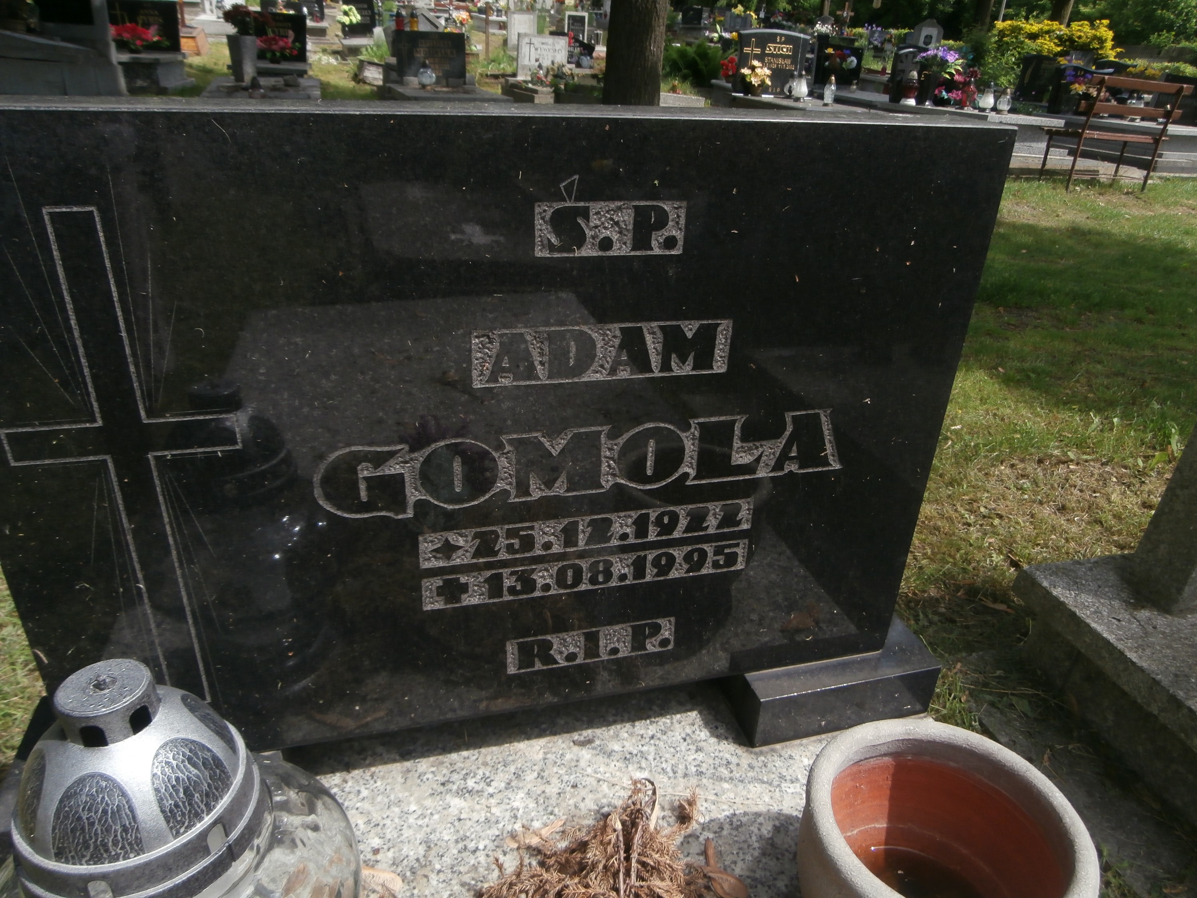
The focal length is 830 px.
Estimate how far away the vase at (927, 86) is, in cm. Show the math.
Endpoints: (932, 71), (922, 105)
Actual size ≈ 38.1 cm
Size in the image = √((932 − 922)² + (105 − 71)²) = 35 px
Depth = focal length × actual size / size in the image = 830 × 38.1 / 35 = 903.5 cm
